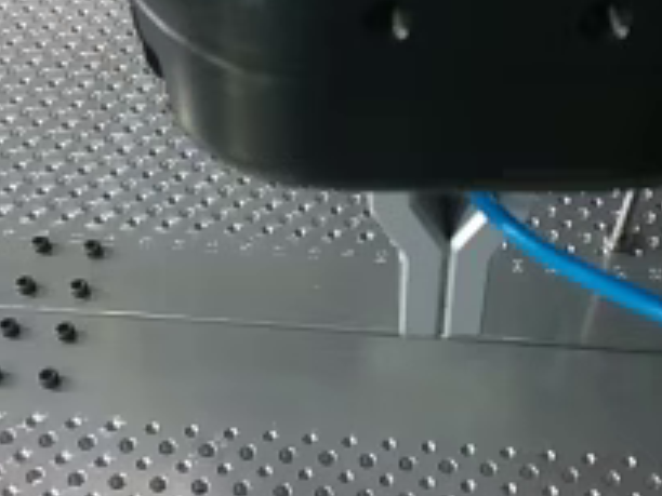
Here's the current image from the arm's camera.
Tell me the distance from the viewpoint to point 374,390.
a: 30.4 cm
b: 87.0 cm
c: 147.3 cm
d: 51.4 cm
Answer: d
How much more remote from the camera is point 144,128 than point 118,345?
a: 22.5 cm
b: 11.5 cm
c: 44.0 cm
Answer: b
Would you say point 254,403 lies more than 88 cm from where the camera is?
a: No
b: Yes
Answer: a
